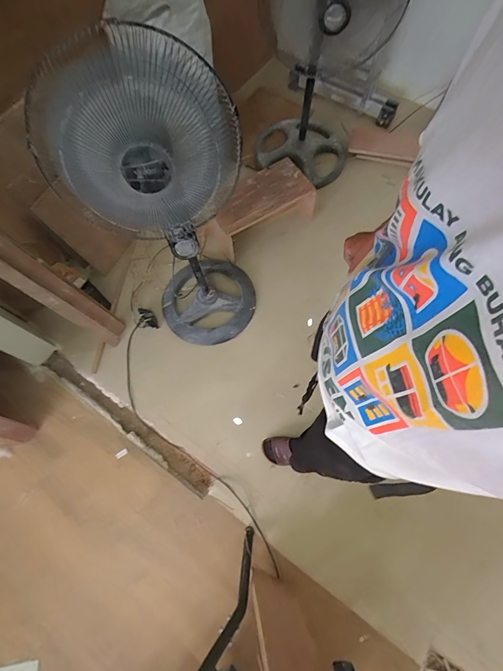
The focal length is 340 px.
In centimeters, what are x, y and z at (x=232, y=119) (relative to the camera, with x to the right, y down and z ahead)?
(-3.7, -43.1, 67.7)

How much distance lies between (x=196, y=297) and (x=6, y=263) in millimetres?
696

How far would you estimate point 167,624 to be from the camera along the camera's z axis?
110.9 centimetres

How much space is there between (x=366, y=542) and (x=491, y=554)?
405 mm

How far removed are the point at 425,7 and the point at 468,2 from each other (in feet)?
0.591

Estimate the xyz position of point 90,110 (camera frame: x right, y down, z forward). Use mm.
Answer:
(-284, -398, 600)

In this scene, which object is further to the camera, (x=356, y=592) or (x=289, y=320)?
(x=289, y=320)

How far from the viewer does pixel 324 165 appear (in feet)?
5.577

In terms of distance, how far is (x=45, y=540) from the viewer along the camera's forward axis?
1.213m

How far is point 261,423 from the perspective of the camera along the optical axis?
1.368m

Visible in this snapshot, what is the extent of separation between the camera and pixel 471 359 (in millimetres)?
220

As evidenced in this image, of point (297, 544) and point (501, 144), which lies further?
point (297, 544)

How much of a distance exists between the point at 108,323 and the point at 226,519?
89.2 centimetres

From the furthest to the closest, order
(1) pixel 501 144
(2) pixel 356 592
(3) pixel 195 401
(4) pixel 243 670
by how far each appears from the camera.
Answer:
1. (3) pixel 195 401
2. (2) pixel 356 592
3. (4) pixel 243 670
4. (1) pixel 501 144

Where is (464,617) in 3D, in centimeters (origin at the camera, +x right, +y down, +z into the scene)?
(68.9, 91.1, 109.6)

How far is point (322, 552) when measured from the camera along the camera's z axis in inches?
47.10

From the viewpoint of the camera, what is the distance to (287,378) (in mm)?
1422

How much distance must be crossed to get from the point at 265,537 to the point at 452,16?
2385 millimetres

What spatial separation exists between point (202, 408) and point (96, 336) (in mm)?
535

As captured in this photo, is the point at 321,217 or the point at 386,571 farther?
the point at 321,217

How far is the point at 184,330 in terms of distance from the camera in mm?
1444

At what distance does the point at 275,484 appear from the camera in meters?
1.288

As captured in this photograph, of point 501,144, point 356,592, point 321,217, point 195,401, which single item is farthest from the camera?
point 321,217
